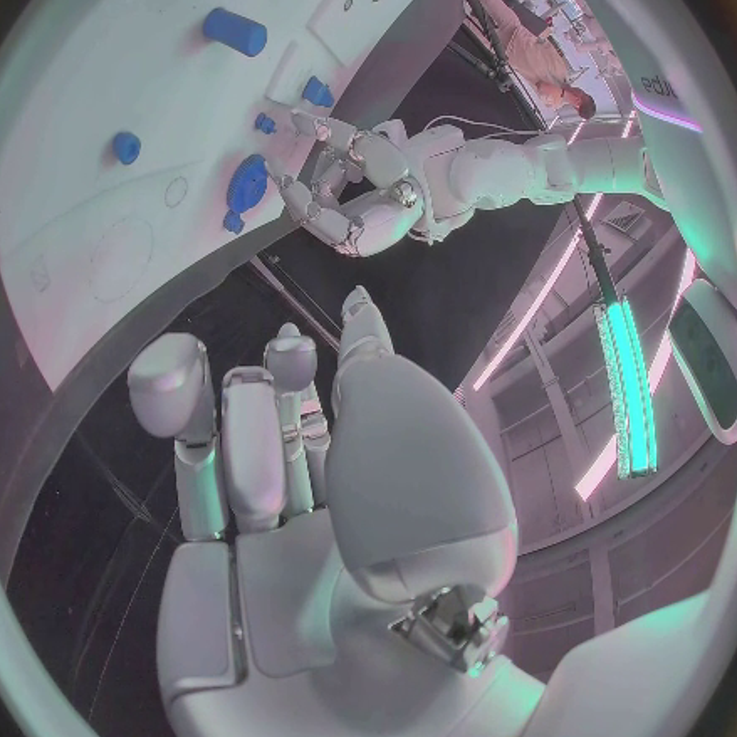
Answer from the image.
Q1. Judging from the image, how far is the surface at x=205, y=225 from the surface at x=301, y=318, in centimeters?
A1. 76.7 centimeters.

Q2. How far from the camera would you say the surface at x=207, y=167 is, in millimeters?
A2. 139 millimeters.

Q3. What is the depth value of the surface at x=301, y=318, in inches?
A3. 37.4 inches.

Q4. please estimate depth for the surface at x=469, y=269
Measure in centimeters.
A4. 117.9 centimeters.

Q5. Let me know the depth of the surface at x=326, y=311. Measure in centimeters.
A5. 105.3 centimeters.

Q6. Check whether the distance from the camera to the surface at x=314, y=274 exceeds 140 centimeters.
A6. No.

